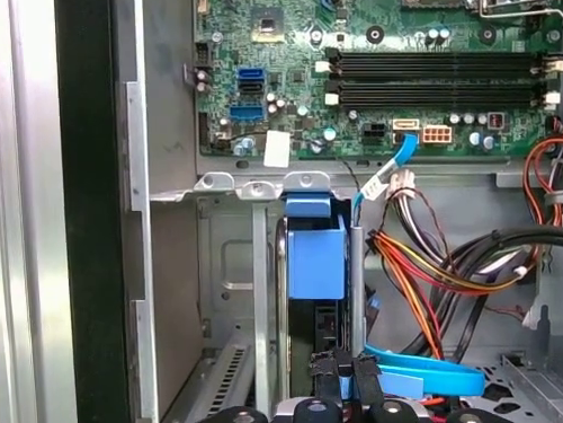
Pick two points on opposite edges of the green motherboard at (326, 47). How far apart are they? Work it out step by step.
Physical span ≈ 24.5 cm
Edges: (195, 47), (561, 47)
Span in pixels = 561 − 195 = 366 px
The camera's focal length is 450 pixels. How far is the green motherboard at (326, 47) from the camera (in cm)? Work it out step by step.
Distance = focal length × physical span ÷ span in pixels = 450 × 24.5 ÷ 366 = 30.1 cm
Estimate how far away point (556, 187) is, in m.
0.29
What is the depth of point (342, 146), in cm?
30.5
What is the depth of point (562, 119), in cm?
30.5
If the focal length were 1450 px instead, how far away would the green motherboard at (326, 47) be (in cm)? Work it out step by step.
Distance = focal length × physical span ÷ span in pixels = 1450 × 24.5 ÷ 366 = 97.1 cm
